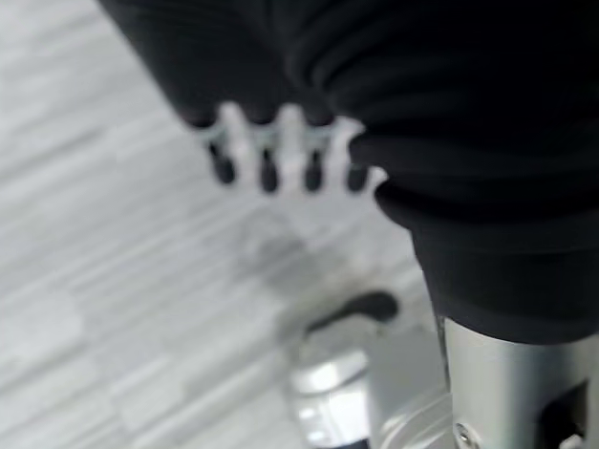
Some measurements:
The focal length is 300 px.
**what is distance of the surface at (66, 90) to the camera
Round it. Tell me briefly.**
61 cm from the camera.

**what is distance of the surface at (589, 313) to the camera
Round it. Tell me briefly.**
11 cm from the camera.

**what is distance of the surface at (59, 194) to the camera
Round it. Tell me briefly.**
54 cm from the camera.

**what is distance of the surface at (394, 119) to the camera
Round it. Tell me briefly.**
10 cm from the camera.

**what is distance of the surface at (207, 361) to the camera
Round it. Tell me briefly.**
47 cm from the camera.

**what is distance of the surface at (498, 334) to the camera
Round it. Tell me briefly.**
12 cm from the camera.

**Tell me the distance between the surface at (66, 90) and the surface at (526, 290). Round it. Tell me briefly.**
Roughly 79 cm.

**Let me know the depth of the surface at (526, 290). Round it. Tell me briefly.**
Approximately 11 cm.

